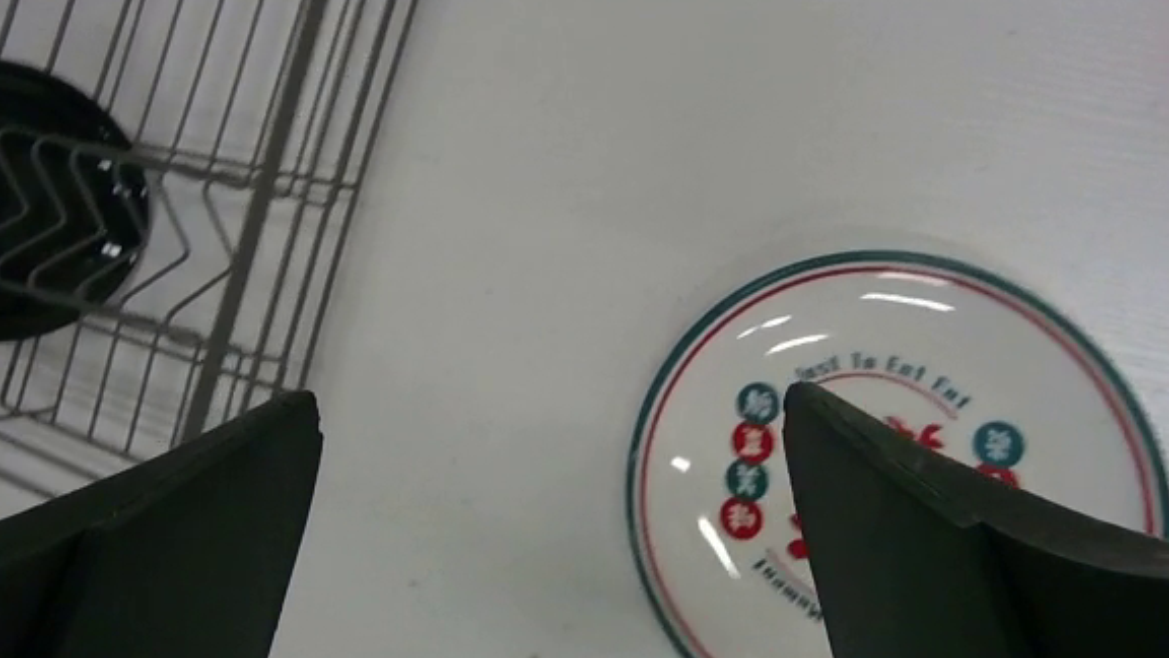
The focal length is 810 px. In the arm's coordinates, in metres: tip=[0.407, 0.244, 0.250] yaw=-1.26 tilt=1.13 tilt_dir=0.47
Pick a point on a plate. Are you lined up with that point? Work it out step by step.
Plate: pixel (27, 214)
Spot straight below the gripper: (727, 452)
Offset right in the picture ~ -0.351 m
Offset up in the picture ~ 0.129 m
Picture right, in the arm's axes = (cos(yaw), sin(yaw)) = (cos(-1.26), sin(-1.26)) = (0.306, -0.952)
Picture up, in the arm's axes = (-sin(yaw), cos(yaw)) = (0.952, 0.306)
Move = offset right * picture right + offset up * picture up = -0.351 * (0.306, -0.952) + 0.129 * (0.952, 0.306) = (0.015, 0.374) m
New position = tip + move = (0.407, 0.244) + (0.015, 0.374) = (0.422, 0.618) m
Length of the move = sqrt(0.015**2 + 0.374**2) = 0.374 m
Lined up (within 0.02 m)? 0.374 >= 0.02, so no
